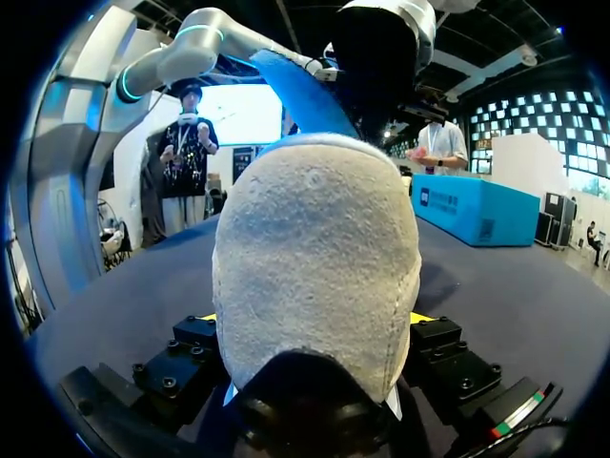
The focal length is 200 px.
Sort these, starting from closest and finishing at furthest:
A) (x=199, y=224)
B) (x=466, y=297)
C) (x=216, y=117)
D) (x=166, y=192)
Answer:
1. (x=466, y=297)
2. (x=199, y=224)
3. (x=166, y=192)
4. (x=216, y=117)

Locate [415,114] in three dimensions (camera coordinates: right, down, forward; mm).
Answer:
(82, -101, 134)

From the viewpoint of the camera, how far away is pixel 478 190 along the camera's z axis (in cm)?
30.4

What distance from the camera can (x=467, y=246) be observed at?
331 millimetres

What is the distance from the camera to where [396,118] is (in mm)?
143

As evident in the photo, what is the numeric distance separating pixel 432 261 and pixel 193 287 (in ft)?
1.065

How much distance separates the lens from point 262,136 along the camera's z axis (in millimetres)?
1684

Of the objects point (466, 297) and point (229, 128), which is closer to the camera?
point (466, 297)

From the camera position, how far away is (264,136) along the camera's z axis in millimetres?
1687

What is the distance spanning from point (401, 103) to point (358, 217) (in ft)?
0.468

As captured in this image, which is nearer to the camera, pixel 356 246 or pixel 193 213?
pixel 356 246

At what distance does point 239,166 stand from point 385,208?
438.3cm

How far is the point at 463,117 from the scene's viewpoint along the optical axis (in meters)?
4.350

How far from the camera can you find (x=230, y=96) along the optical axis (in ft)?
4.766

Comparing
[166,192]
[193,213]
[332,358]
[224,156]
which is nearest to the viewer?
[332,358]

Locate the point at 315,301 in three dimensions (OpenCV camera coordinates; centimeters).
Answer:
(-0.1, 1.6, 4.6)

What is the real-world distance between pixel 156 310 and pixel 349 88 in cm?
26.8

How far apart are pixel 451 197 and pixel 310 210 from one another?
1.628 ft

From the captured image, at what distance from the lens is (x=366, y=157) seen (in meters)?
0.050

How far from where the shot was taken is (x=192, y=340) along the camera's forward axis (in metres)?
0.062

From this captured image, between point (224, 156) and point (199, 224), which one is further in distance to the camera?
point (224, 156)

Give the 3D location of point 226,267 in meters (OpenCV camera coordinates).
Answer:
(-0.026, 0.009, 0.052)
